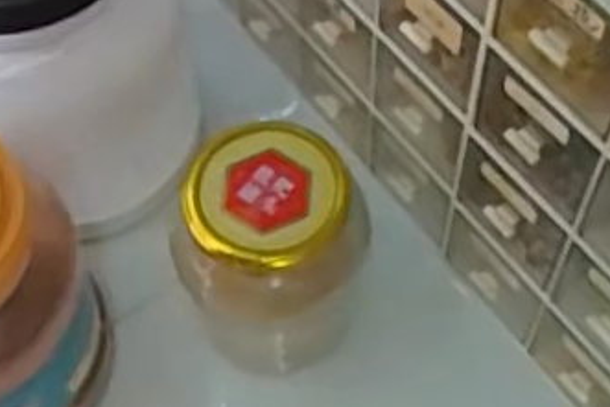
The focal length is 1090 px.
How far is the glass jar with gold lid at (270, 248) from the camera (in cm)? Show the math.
Edge pixels: (270, 119), (270, 375)
Physical size ≈ 14.3 cm
Apparent size = 375 - 119 = 256 px
Distance from the camera = focal length * physical size / apparent size = 1090 * 14.3 / 256 = 60.9 cm
